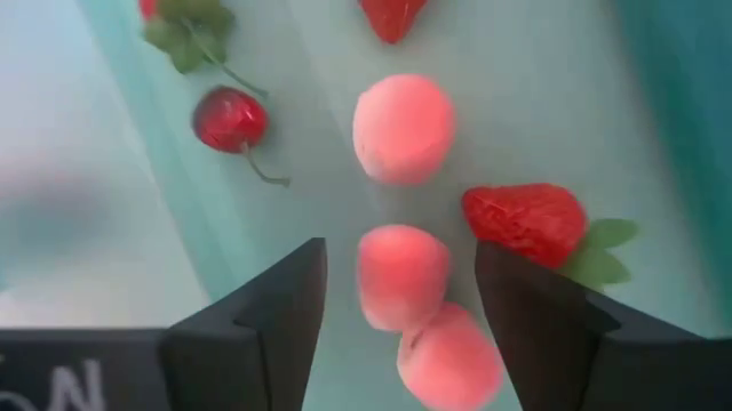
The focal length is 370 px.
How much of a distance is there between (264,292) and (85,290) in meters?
0.13

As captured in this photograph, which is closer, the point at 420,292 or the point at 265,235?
the point at 420,292

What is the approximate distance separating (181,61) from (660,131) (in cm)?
16.2

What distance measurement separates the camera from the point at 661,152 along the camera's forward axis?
0.388 ft

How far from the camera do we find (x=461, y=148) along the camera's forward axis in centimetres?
12.9

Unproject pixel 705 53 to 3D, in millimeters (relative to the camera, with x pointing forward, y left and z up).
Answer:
(97, -89, 40)

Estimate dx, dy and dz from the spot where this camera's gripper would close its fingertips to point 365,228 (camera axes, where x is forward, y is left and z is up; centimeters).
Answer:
(2.8, 1.1, 1.0)

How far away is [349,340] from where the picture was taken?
14.4 cm

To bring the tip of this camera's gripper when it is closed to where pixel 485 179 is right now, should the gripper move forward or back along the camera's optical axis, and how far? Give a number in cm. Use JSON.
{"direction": "forward", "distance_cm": 2.0}

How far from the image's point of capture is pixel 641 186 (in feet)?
0.40

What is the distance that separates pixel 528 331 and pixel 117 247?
15.6 cm

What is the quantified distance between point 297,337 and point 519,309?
5.0 centimetres

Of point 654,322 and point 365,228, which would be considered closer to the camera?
point 654,322

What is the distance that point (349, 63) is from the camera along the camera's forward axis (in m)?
0.13

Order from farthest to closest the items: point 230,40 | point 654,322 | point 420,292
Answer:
point 230,40 > point 420,292 > point 654,322

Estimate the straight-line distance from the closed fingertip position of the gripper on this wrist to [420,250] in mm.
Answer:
8

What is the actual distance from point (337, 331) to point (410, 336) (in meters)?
0.04

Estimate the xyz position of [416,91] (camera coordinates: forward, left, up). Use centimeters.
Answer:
(10.3, -1.4, 3.1)

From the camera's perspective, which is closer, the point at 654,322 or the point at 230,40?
the point at 654,322

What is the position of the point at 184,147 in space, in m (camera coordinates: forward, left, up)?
(0.143, 0.070, 0.022)

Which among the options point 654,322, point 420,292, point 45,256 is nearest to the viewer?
point 654,322

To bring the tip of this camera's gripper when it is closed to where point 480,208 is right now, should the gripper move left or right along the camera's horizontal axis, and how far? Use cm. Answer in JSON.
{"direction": "right", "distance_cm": 2.5}

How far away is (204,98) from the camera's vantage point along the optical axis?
126 millimetres

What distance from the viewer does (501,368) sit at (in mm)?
113

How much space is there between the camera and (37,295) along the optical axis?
0.522ft

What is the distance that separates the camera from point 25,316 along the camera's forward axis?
0.16m

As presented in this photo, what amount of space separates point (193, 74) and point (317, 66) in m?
0.05
